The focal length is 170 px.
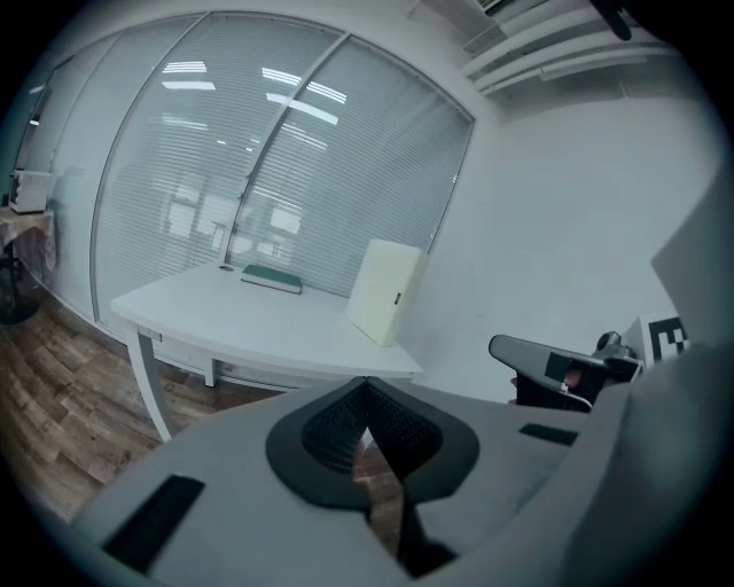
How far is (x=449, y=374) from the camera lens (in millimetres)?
986

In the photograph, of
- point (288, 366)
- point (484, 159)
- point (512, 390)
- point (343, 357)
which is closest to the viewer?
point (288, 366)

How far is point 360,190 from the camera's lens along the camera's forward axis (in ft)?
2.73

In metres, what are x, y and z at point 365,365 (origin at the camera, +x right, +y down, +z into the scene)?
(-0.004, 0.179, 0.407)

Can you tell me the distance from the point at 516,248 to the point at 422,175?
68.1 centimetres

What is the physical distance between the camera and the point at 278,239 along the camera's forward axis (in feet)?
2.57

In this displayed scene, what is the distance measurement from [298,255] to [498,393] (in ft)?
4.22

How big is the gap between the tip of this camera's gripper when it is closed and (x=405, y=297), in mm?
416

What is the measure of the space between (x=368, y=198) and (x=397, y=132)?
45.6 cm

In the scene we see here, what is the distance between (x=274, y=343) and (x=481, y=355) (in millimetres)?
1019

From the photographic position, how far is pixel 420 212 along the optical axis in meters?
0.97

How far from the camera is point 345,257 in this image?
91.9 centimetres

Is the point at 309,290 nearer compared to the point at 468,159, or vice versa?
the point at 309,290

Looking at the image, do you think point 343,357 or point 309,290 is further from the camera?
point 309,290

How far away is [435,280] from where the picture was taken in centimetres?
111.5

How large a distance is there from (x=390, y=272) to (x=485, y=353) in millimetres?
773

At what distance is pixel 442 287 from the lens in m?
1.14

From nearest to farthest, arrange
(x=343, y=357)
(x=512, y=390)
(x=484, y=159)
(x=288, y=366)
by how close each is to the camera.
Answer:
(x=288, y=366)
(x=343, y=357)
(x=512, y=390)
(x=484, y=159)

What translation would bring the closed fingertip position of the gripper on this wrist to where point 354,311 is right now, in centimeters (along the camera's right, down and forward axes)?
(-5.4, 1.7, 54.0)

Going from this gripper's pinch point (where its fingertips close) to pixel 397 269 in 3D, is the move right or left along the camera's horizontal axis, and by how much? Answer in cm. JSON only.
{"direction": "right", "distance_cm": 8.6}

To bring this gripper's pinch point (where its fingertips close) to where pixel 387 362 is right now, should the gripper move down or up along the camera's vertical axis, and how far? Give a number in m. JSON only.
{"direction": "down", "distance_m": 0.141}

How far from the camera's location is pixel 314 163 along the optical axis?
0.72 meters

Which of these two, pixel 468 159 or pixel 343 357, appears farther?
pixel 468 159

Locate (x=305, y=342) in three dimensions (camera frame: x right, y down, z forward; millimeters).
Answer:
(-152, 123, 407)

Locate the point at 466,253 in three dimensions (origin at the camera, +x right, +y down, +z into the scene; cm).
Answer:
(63.8, -25.0, 101.4)

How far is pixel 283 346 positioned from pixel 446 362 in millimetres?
1023

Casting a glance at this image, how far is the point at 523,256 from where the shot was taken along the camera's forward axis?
0.73 m
